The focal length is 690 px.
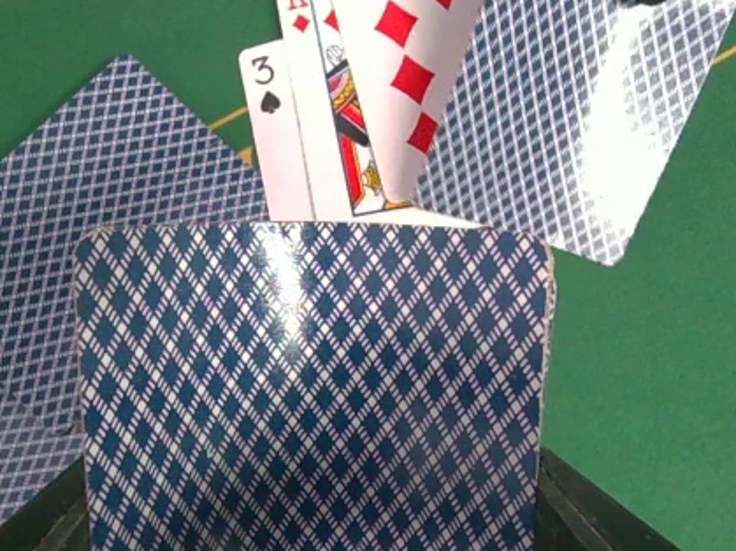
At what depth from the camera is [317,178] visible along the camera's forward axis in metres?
0.184

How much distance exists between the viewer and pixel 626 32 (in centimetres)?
17.0

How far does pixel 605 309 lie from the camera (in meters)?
0.189

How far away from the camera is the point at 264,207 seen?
0.184 meters

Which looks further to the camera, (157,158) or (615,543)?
(157,158)

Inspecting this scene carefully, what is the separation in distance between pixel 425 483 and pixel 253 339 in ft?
0.083

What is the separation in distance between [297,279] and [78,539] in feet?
0.116

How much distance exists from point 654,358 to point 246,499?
0.464 ft

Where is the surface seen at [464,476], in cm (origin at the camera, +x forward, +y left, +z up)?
(7.9, -1.1, -2.3)

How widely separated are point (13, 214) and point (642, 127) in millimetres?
163

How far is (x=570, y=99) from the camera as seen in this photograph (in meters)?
0.175

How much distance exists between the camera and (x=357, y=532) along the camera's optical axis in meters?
0.071

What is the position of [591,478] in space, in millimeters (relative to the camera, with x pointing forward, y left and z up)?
(181, -56, -51)

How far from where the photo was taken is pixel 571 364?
7.30 inches

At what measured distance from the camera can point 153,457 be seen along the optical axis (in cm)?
7.4

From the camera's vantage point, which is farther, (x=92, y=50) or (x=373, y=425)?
(x=92, y=50)

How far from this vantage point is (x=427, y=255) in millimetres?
76

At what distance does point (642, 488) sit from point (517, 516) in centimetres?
11.6

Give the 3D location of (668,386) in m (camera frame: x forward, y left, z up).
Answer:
(0.186, -0.078, -0.029)

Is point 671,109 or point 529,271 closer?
point 529,271
